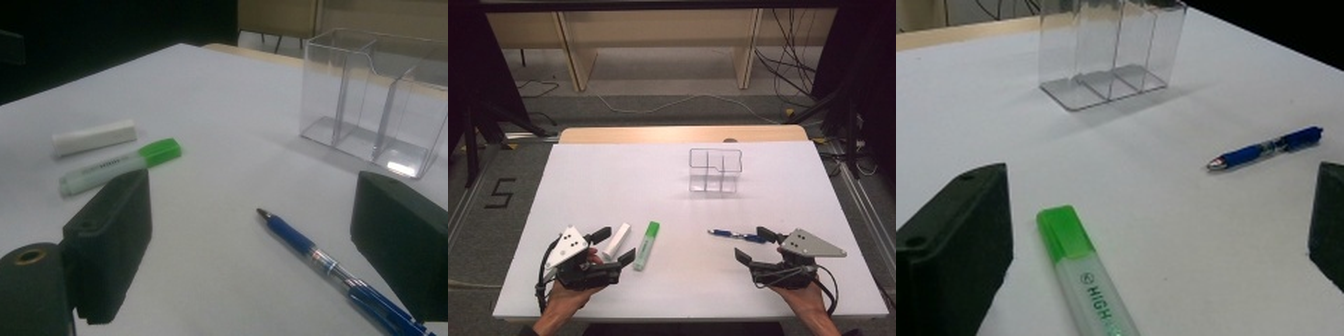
### How far is pixel x=1065, y=290 located from the highlighter located at x=1098, y=309 in centimetres? Number only.
2.3

### I need to know which is nearer the camera, pixel x=1221, y=269 or the highlighter located at x=1098, y=309.
highlighter located at x=1098, y=309

### So which is further, pixel x=1065, y=290 or pixel x=1266, y=101?
pixel x=1266, y=101

### What's the 3D distance pixel x=1142, y=231 to pixel x=1266, y=101 in centimetres? Number only.
25.6

